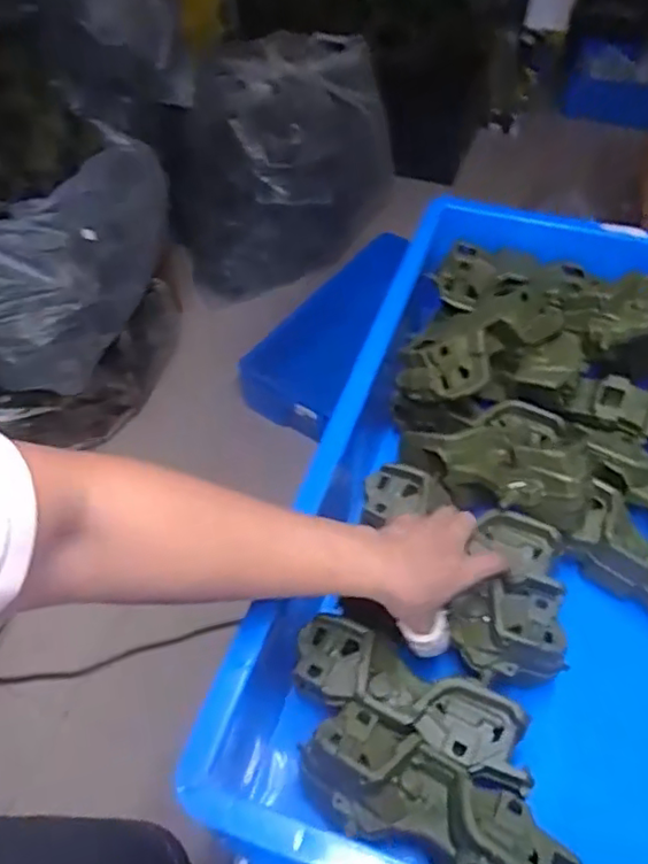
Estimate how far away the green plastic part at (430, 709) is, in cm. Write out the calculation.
Opposite edges: (297, 641), (516, 745)
Actual size ≈ 17.8 cm
Apparent size = √((516 - 297)² + (745 - 641)²) = 242 px
Focal length ≈ 680 px
Depth = focal length · actual size / apparent size = 680 · 17.8 / 242 = 50.0 cm
